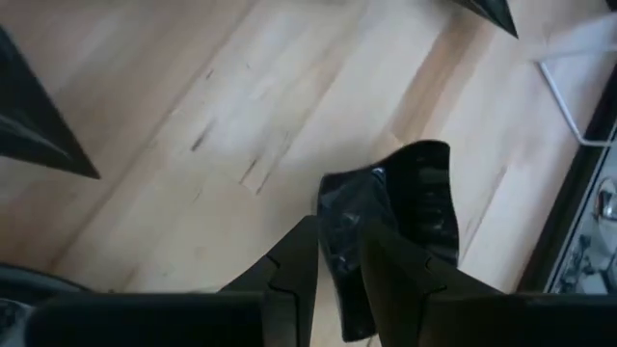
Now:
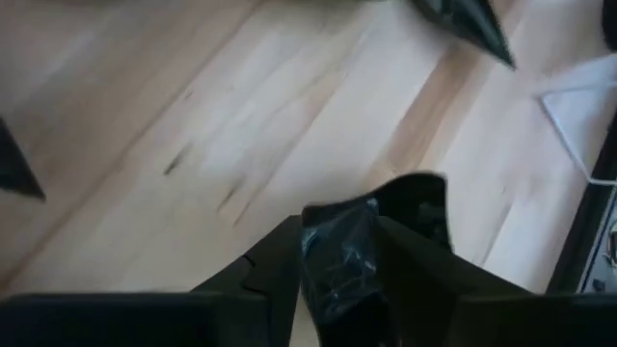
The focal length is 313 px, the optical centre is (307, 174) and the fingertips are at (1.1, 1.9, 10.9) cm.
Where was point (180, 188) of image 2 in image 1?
[207, 163]
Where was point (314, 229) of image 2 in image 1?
[326, 196]
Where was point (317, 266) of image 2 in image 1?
[328, 227]
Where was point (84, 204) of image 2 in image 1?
[123, 182]
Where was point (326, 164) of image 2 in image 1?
[337, 135]
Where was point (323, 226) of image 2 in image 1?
[331, 193]
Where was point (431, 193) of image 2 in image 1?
[435, 158]
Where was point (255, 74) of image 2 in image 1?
[269, 51]
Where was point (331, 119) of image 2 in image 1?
[340, 92]
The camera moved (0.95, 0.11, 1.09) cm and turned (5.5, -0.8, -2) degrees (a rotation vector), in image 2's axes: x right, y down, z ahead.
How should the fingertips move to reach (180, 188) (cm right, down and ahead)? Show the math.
In image 1: (207, 163)
Lens distortion: small
Without the rotation = (207, 163) rotated by (-5.5, 0.8, 2) degrees = (212, 190)
Parallax in x = 212 − 180 = 32 px
Pixels from centre = 212 − 307 = -95 px
Depth = (focal length × move right − pixels from centre × move ahead) ÷ parallax = (313 × 0.95 − (-95) × 1.09) ÷ 32 = (297.35 − (-103.55)) ÷ 32 = 400.9 ÷ 32 = 12.5 cm
Right of the camera = (x − centre x) × depth ÷ focal length = (180 − 307) × 12.5 ÷ 313 = -5.1 cm
Down from the camera = (y − centre y) × depth ÷ focal length = (188 − 174) × 12.5 ÷ 313 = 0.6 cm
Offset = (right, down, depth) − fingertips = (-5.1, 0.6, 12.5) − (1.1, 1.9, 10.9) = (-6.2, -1.3, 1.6) cm
Between the fingers? no
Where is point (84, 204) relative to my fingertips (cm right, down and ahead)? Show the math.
In image 1: (123, 182)
Lens distortion: small
Without the rotation = (123, 182) rotated by (-5.5, 0.8, 2) degrees = (127, 206)
Parallax in x = 127 − 84 = 43 px
Pixels from centre = 127 − 307 = -180 px
Depth = (focal length × move right − pixels from centre × move ahead) ÷ parallax = (313 × 0.95 − (-180) × 1.09) ÷ 43 = (297.35 − (-196.2)) ÷ 43 = 493.55 ÷ 43 = 11.5 cm
Right of the camera = (x − centre x) × depth ÷ focal length = (84 − 307) × 11.5 ÷ 313 = -8.2 cm
Down from the camera = (y − centre y) × depth ÷ focal length = (204 − 174) × 11.5 ÷ 313 = 1.1 cm
Offset = (right, down, depth) − fingertips = (-8.2, 1.1, 11.5) − (1.1, 1.9, 10.9) = (-9.3, -0.8, 0.6) cm
Between the fingers? no
